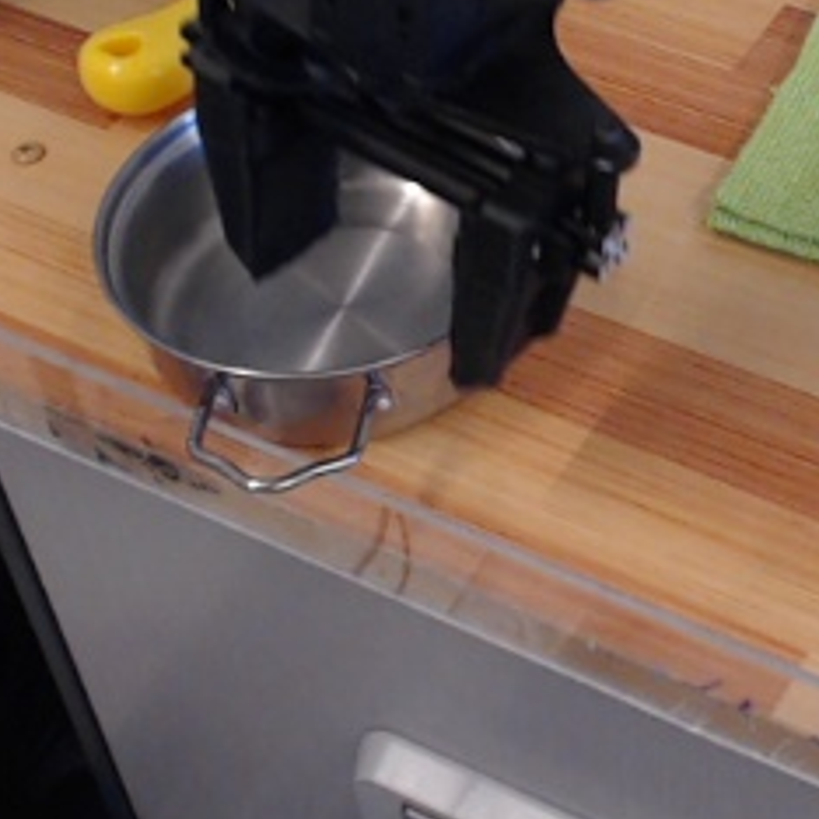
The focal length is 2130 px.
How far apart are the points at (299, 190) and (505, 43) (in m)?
0.065
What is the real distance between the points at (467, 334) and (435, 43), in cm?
6.0
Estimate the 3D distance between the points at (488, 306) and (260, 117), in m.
0.060
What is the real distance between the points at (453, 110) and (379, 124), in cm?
2.8
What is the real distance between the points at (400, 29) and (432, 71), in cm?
1.0
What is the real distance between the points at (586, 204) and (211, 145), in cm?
8.4
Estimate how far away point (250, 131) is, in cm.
41.6
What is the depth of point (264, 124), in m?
0.419
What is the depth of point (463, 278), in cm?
40.2
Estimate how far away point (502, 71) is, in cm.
39.6
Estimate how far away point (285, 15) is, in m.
0.401
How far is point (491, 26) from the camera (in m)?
0.398
